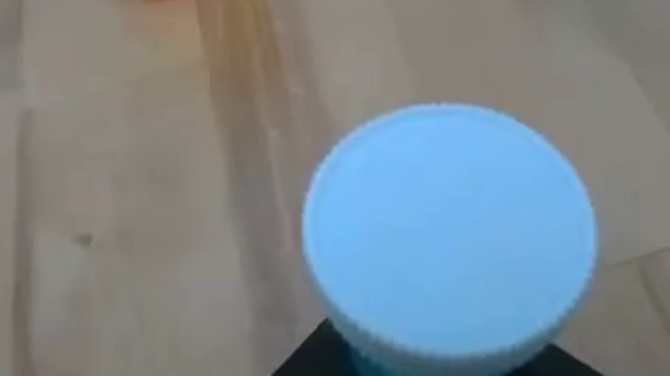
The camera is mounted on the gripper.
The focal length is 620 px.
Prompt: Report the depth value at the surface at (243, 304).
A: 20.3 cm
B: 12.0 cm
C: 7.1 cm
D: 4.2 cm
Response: B

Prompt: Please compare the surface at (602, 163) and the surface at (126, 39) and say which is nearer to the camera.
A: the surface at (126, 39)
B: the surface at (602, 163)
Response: B

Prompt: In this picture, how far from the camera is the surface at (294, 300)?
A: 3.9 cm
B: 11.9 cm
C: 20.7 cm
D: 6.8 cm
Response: B

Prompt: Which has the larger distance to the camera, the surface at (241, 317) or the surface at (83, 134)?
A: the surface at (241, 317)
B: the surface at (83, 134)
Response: B

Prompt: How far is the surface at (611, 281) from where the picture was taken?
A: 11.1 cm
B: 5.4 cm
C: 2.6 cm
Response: A

